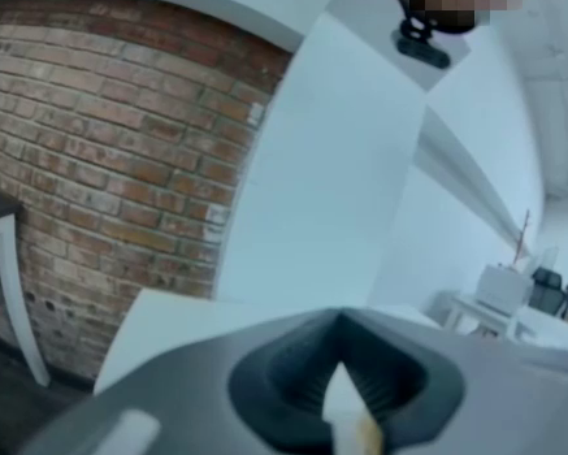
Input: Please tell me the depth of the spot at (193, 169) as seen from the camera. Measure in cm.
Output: The camera is 50.3 centimeters from the spot at (193, 169).
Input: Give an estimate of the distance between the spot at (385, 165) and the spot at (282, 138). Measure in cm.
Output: 26.7 centimeters
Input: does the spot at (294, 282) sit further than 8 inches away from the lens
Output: Yep.
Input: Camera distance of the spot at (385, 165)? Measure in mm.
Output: Depth: 431 millimeters.
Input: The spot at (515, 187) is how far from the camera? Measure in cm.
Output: Its depth is about 87.3 centimeters.
